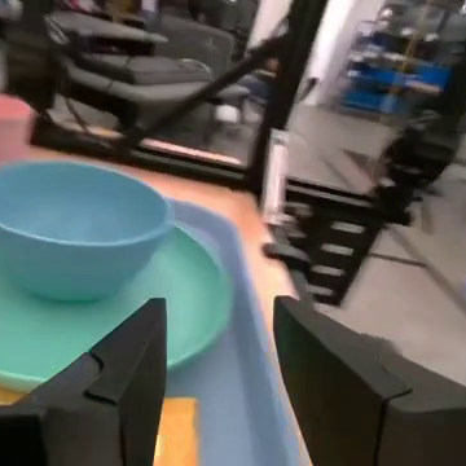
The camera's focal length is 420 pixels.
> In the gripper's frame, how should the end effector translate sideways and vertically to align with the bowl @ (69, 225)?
left by 0.108 m / down by 0.063 m
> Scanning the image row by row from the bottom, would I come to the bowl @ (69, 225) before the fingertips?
no
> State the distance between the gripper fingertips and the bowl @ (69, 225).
0.288 m
